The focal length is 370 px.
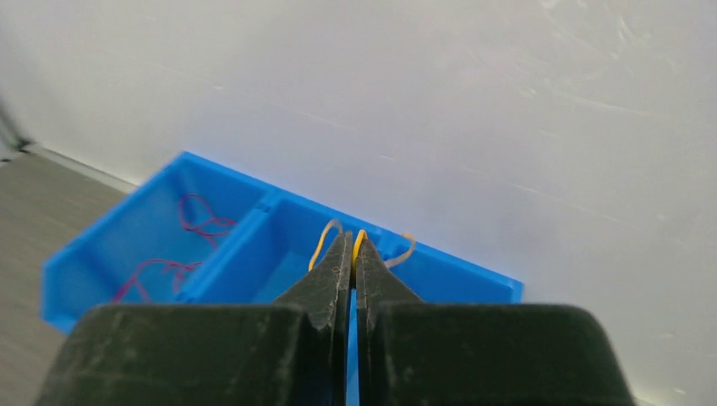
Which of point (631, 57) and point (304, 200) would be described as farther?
point (304, 200)

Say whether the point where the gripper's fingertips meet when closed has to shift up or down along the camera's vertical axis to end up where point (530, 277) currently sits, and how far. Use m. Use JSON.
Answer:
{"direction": "down", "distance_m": 0.060}

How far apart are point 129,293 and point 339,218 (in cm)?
28.3

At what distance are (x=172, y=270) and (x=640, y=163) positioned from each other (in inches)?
20.39

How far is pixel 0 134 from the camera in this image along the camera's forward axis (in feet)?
2.076

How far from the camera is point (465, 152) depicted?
0.318 m

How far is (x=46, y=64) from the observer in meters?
0.483

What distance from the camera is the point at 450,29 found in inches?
10.12

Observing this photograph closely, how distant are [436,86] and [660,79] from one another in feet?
0.468

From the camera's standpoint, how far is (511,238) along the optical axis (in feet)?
1.183

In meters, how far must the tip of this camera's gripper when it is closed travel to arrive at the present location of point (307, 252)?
0.369

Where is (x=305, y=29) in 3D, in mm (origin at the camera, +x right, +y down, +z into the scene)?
(-46, -145, 302)

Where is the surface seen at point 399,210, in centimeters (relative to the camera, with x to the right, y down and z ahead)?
(4.2, 0.7, 39.9)

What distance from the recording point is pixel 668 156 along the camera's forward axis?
0.253 m

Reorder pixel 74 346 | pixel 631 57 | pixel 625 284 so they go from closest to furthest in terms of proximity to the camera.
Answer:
1. pixel 74 346
2. pixel 631 57
3. pixel 625 284

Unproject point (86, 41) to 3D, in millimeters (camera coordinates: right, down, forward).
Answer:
(-318, -189, 420)

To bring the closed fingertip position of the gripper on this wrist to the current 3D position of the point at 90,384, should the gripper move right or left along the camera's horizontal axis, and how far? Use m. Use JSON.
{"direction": "left", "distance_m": 0.019}

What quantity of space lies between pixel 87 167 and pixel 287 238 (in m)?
0.394

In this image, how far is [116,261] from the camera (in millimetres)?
433

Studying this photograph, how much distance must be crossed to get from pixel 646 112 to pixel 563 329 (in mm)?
279

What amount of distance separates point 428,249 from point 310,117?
0.193 meters

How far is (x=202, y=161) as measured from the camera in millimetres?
476

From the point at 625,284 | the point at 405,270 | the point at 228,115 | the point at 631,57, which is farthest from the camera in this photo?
the point at 405,270

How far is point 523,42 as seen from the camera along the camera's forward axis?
0.244 m

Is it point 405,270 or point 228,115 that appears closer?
point 228,115

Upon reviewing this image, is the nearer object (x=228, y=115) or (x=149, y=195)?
(x=228, y=115)

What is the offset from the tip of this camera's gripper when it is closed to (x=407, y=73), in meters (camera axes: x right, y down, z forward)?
(0.040, -0.121, 0.142)
